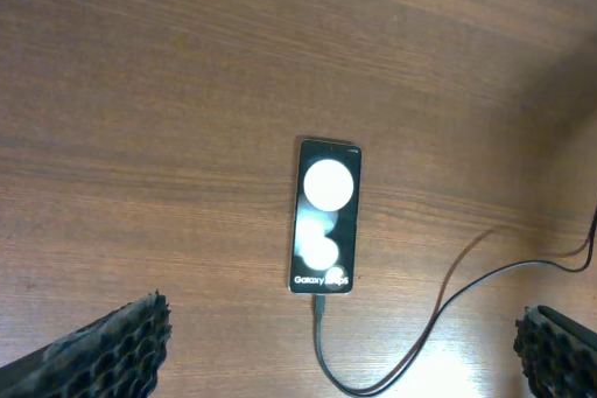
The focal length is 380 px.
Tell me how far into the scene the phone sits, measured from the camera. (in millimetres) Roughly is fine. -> 420 mm
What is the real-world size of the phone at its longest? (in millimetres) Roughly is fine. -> 166 mm
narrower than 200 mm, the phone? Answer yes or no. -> yes
